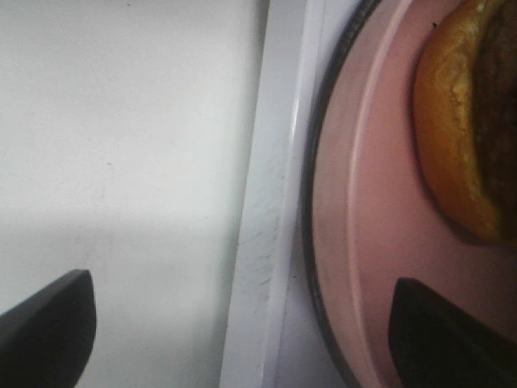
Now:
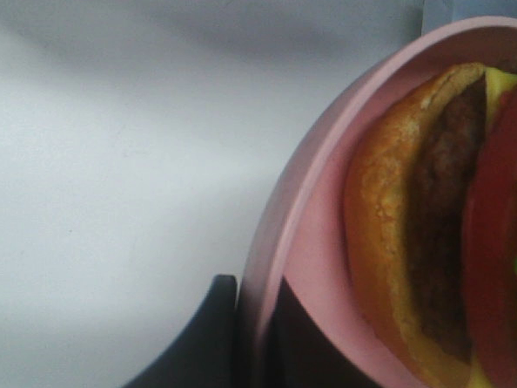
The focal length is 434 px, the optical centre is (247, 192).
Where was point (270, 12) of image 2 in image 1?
out of view
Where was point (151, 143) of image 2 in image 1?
out of view
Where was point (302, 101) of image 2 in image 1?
[19, 97]
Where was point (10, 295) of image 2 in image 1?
out of view
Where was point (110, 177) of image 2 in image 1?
out of view
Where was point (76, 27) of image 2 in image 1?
out of view
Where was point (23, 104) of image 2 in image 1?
out of view
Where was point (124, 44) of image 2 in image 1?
out of view
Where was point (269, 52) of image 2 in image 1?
out of view
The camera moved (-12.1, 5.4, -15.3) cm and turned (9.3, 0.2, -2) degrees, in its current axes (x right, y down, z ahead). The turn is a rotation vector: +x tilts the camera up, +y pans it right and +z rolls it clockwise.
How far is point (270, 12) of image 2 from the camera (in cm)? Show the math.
Match in image 1: out of view, so can't triangulate
Depth ≈ 30.6 cm
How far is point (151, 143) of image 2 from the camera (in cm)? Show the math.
Match in image 1: out of view, so can't triangulate
Depth ≈ 25.2 cm
